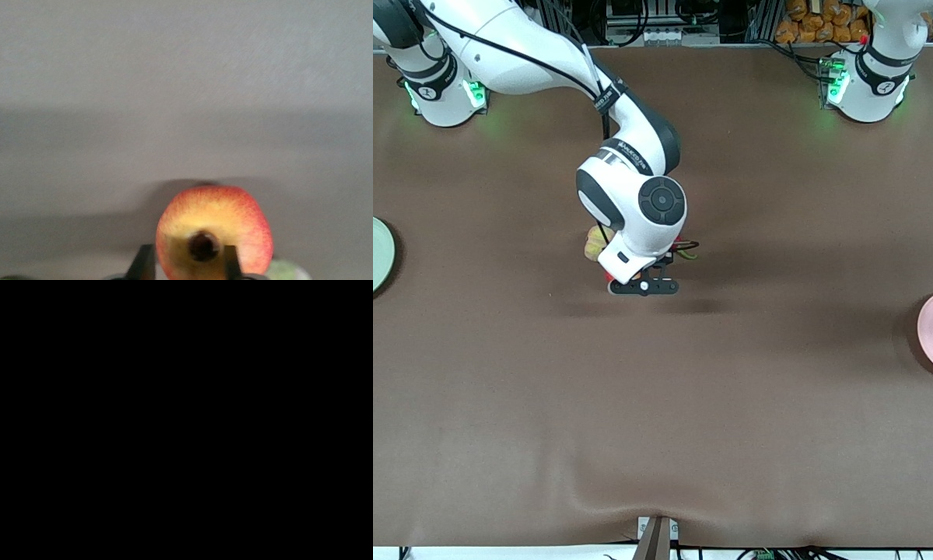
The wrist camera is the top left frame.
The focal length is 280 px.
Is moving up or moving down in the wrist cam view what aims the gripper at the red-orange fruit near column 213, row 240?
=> up
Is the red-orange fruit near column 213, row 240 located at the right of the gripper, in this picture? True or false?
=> true
